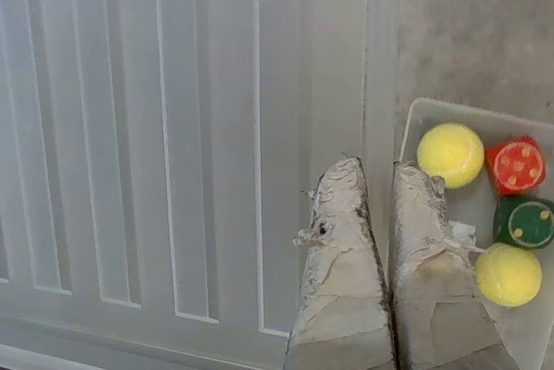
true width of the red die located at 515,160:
5.2 cm
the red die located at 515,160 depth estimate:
43.3 cm
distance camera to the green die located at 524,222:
43.5 cm
